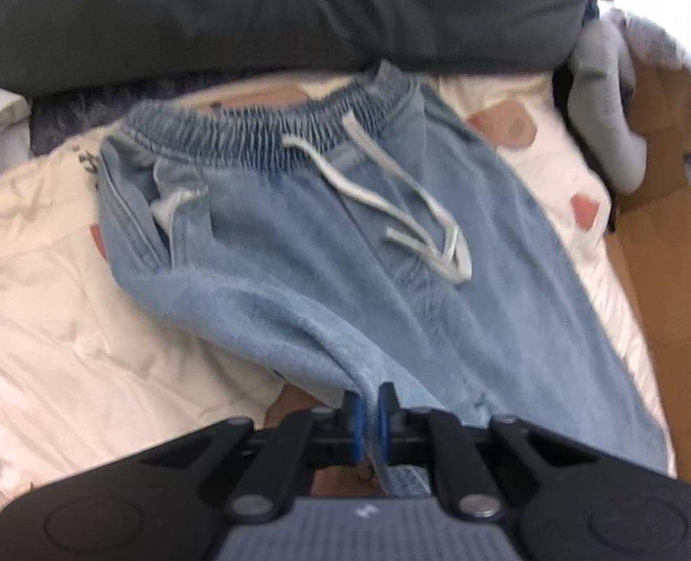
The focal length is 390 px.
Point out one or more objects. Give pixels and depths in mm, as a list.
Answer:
- gathered elastic waistband (265,136): 300 mm
- jeans (318,256): 309 mm
- cream sheet (46,308): 216 mm
- flat pale drawstring (401,214): 329 mm
- dark grey padded quilt (265,0): 264 mm

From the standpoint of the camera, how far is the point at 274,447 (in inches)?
3.03

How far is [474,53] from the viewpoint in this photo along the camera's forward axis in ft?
1.321

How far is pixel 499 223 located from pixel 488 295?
0.090 metres

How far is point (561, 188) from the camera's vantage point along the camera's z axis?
1.503 ft

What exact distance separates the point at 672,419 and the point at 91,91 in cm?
113.3

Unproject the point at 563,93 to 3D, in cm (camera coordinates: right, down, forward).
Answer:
(33.8, -30.0, 48.8)

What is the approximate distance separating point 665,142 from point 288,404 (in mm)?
784

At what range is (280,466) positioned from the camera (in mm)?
70

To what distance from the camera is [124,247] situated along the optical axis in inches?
9.31

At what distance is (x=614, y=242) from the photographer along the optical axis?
64.9 centimetres

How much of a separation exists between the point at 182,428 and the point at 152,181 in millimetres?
183

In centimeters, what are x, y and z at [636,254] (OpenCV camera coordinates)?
(60.3, -6.1, 63.9)

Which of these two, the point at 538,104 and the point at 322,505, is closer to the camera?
the point at 322,505

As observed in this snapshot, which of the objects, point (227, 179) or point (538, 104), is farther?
point (538, 104)

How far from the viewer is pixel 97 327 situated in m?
0.233

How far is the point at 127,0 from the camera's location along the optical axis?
0.198m
